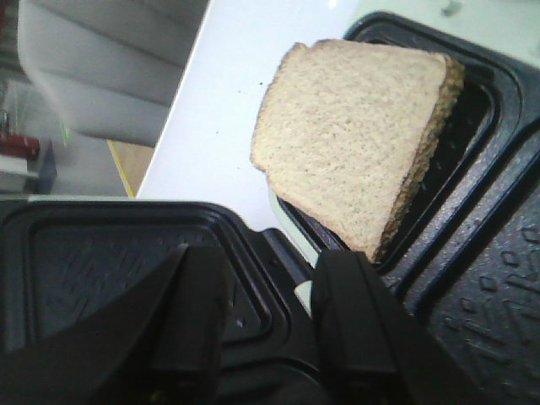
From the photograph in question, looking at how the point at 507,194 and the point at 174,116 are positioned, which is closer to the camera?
the point at 507,194

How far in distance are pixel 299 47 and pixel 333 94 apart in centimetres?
5.1

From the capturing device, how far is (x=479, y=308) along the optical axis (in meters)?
0.184

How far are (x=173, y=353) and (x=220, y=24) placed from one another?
1.724 feet

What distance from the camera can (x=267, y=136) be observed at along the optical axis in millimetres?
290

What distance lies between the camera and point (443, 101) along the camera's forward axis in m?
0.198

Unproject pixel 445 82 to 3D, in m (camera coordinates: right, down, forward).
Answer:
(0.082, -0.048, 0.195)

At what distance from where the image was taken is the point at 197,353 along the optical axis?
7.5 centimetres

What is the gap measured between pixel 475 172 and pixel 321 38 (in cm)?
23.2

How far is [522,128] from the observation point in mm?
178

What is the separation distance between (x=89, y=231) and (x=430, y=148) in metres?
0.187

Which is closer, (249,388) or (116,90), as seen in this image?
(249,388)

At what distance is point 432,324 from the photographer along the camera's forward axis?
19.9cm

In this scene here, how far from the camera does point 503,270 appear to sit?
179 mm

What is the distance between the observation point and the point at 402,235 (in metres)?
0.217

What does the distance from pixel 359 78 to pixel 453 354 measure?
5.90 inches

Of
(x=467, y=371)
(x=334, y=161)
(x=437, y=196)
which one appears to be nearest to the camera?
(x=467, y=371)

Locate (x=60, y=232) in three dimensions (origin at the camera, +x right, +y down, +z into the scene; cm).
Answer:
(-11.2, 2.6, 22.2)

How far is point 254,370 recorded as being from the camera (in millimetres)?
185

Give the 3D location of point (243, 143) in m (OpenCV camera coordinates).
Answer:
(-0.030, -0.045, 0.453)

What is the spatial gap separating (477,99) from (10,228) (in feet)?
0.771

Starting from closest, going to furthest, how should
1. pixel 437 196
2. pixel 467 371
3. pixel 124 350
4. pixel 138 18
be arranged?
pixel 124 350, pixel 467 371, pixel 437 196, pixel 138 18

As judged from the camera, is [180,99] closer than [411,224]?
No
